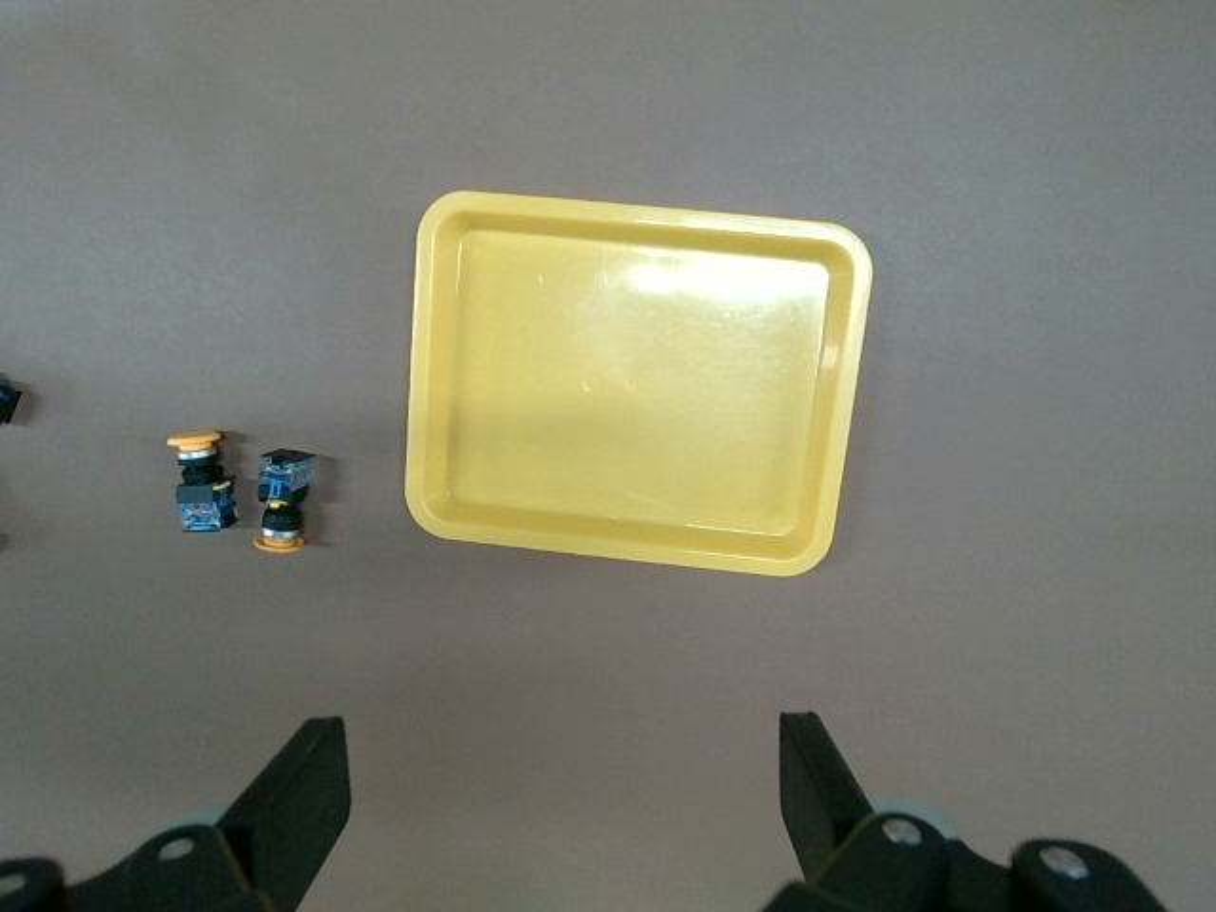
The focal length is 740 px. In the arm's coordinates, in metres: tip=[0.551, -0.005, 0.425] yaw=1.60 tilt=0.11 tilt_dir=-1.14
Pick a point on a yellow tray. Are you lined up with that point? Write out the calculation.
Yellow tray: at (639, 407)
Going straight down, the gripper lands at: (647, 448)
Offset right in the picture ≈ -0.007 m
Offset up in the picture ≈ 0.033 m
Picture right, in the arm's axes = (cos(yaw), sin(yaw)) = (cos(1.60), sin(1.60)) = (-0.029, 1.000)
Picture up, in the arm's axes = (-sin(yaw), cos(yaw)) = (-1.000, -0.029)
Move = offset right × picture right + offset up × picture up = -0.007 × (-0.029, 1.000) + 0.033 × (-1.000, -0.029) = (-0.033, -0.008) m
Goal = tip + move = (0.551, -0.005) + (-0.033, -0.008) = (0.518, -0.013) m
Length of the move = √((-0.033)² + (-0.008)²) = 0.034 m
Lined up (within 0.02 m)? 0.034 ≥ 0.02, so no
